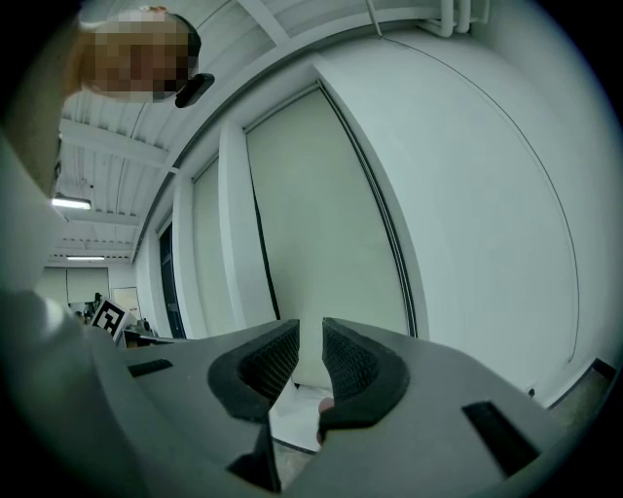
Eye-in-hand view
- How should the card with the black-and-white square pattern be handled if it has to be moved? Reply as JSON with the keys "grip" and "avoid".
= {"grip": "hold it by the edges", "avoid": "bending it or smudging the printed pattern"}
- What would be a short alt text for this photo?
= Fisheye view past gripper jaws in a white room
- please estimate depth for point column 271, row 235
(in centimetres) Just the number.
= 96.1
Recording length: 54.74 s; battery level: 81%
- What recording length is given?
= The recording length is 54.74 s.
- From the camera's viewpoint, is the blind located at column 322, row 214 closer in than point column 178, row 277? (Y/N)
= Y
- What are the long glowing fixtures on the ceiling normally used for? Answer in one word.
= Lighting
